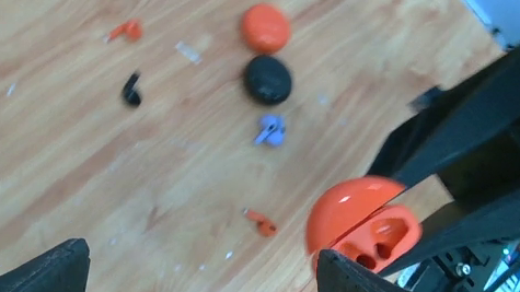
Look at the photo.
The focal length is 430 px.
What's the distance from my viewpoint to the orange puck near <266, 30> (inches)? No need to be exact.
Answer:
The camera is 16 inches from the orange puck near <266, 30>.
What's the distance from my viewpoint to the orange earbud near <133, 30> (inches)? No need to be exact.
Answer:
The camera is 14 inches from the orange earbud near <133, 30>.
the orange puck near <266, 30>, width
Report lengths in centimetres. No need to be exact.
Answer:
roughly 5 centimetres
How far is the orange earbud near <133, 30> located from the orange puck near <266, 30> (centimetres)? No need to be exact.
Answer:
About 13 centimetres.
